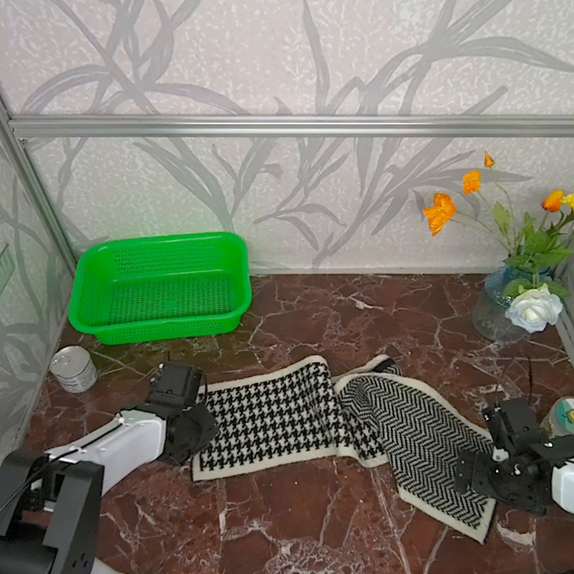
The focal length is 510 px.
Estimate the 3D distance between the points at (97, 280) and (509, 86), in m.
0.94
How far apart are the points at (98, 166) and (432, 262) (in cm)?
80.4
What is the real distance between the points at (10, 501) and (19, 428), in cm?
64.4
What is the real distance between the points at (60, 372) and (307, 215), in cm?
61.8
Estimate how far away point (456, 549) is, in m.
0.83
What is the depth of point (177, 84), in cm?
92.0
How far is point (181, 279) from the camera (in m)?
1.22
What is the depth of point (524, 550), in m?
0.84
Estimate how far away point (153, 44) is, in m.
0.87
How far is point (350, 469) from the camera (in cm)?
92.0
